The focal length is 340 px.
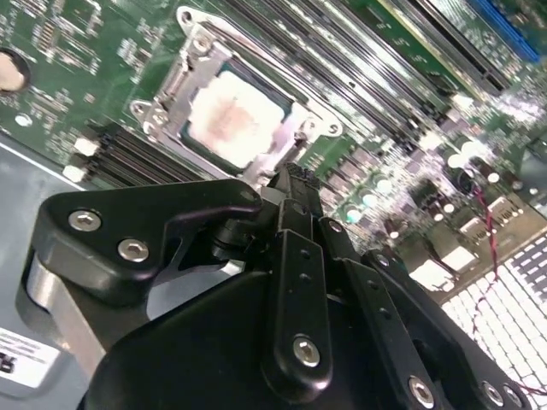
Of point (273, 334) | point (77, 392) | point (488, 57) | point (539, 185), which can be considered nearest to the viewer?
point (273, 334)

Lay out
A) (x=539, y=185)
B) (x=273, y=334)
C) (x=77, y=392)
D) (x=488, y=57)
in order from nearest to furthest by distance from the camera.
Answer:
(x=273, y=334), (x=77, y=392), (x=488, y=57), (x=539, y=185)

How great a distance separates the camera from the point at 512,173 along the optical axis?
0.645 ft

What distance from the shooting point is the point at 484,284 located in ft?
0.626

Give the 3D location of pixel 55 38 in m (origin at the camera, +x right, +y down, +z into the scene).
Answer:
(-0.110, -0.084, 0.170)

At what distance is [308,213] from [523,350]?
0.129 metres

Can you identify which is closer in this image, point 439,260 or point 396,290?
point 396,290

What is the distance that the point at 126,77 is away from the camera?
0.179 m

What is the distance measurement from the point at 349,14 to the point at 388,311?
5.41 inches

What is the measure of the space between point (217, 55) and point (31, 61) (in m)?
0.101

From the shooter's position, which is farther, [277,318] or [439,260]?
[439,260]

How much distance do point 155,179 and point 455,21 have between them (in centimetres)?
18.2

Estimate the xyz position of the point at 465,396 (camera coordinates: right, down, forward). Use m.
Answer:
(0.045, 0.045, 0.078)

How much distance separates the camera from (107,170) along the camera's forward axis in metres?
0.205

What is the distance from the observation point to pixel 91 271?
6.5 centimetres

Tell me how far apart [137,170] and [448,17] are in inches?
7.25

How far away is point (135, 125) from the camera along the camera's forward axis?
193 millimetres

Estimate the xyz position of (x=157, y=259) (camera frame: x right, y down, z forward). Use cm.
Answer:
(-2.4, 1.2, 7.1)

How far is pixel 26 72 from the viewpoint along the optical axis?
0.582ft

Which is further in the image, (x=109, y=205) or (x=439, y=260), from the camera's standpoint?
(x=439, y=260)

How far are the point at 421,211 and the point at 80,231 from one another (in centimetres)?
19.8

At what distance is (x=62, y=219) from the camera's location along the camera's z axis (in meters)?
0.068

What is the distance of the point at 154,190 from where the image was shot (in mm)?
90
